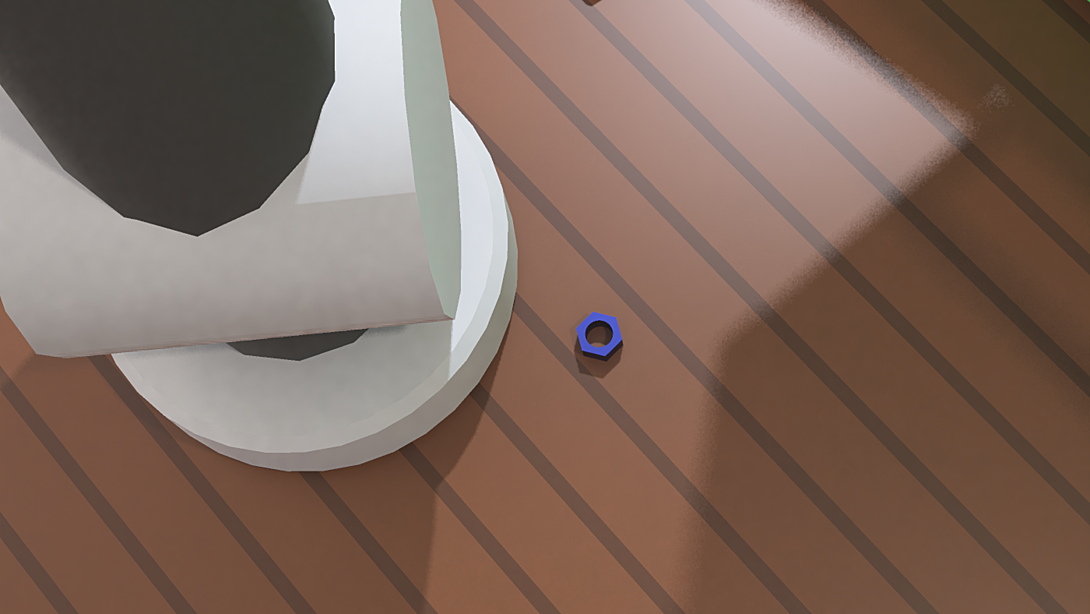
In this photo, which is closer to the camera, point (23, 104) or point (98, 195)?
point (23, 104)

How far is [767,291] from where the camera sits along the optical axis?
1.853ft

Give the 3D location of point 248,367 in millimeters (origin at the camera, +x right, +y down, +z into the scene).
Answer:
(-88, 18, 537)

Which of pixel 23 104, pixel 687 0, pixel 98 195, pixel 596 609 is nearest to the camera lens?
pixel 23 104

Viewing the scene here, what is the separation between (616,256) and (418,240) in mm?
144

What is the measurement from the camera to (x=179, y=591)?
555 millimetres

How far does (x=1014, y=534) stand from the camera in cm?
53.6

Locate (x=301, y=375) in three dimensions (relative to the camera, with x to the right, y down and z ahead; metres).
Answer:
(-0.072, 0.020, 0.535)

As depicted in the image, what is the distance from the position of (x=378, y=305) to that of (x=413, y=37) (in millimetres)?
68

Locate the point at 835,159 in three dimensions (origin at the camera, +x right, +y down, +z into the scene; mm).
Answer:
(92, -47, 575)

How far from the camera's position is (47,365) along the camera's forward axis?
0.580 metres

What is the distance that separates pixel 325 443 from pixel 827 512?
0.495 ft

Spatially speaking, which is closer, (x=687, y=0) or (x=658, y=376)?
(x=658, y=376)

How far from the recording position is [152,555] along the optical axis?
559mm

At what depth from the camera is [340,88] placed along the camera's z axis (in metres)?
0.431

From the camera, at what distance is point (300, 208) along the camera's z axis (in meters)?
0.434

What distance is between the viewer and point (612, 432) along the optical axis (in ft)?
1.826

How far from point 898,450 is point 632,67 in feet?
0.496

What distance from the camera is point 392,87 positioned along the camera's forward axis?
43.0 cm

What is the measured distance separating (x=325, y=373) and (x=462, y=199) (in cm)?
6.7

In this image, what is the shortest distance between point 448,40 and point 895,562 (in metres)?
0.222

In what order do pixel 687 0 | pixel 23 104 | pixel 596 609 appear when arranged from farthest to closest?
pixel 687 0 > pixel 596 609 > pixel 23 104

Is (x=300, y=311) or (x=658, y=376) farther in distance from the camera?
(x=658, y=376)
